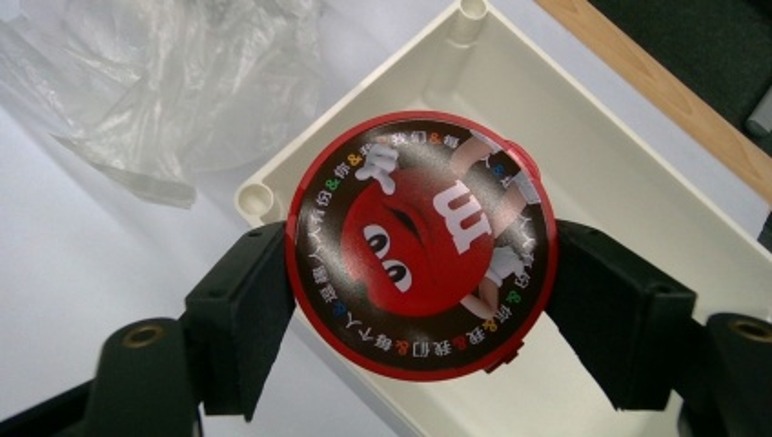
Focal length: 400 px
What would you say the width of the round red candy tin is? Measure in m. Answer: The round red candy tin has a width of 0.060 m.
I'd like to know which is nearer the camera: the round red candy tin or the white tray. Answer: Of the two, the round red candy tin and the white tray, the one nearest the camera is the round red candy tin.
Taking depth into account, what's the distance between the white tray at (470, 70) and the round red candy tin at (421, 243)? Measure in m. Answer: In the real scene, the white tray at (470, 70) and the round red candy tin at (421, 243) are separated by 0.230 m, point to point.
